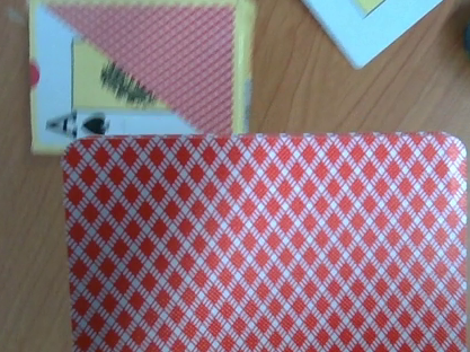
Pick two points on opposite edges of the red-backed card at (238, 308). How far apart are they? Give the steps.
Real span ~ 5.9 cm
Opposite edges: (73, 310), (465, 306)
Span in the image = sqrt((465 - 73)**2 + (310 - 306)**2) = 392 px
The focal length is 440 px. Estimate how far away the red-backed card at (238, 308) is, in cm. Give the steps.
Distance = focal length * real span / span in the image = 440 * 5.9 / 392 = 6.6 cm
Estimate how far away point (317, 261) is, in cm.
6.7
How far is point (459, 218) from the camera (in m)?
0.070
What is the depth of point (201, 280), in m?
0.065
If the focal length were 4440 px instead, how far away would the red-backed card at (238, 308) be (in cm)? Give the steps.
Distance = focal length * real span / span in the image = 4440 * 5.9 / 392 = 66.8 cm
